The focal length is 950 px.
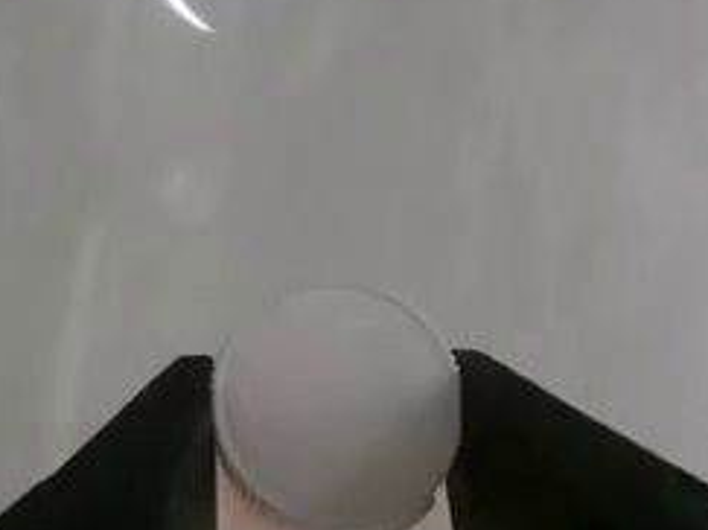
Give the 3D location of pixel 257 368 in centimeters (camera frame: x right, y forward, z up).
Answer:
(-1.0, 9.7, -1.0)

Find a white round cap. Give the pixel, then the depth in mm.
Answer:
(333,400), 97 mm

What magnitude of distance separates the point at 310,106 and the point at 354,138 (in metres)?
0.01

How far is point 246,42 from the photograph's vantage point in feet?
0.69

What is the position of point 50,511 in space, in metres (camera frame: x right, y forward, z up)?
(-0.022, 0.068, -0.018)

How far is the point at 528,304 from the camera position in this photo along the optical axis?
204mm

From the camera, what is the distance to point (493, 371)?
0.338 feet

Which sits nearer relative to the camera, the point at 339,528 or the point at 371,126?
the point at 339,528

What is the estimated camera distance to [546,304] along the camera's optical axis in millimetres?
204

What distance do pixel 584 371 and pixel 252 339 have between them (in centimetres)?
11.8

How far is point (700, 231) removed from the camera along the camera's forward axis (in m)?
0.22

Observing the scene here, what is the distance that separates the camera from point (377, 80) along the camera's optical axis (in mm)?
213

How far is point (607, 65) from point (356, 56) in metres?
0.06

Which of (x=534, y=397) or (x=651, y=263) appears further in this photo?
(x=651, y=263)

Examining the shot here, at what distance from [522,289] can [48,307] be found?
3.83 inches

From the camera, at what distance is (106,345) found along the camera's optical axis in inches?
7.21

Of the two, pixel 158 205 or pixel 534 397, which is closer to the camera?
pixel 534 397

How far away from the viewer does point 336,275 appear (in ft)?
0.65
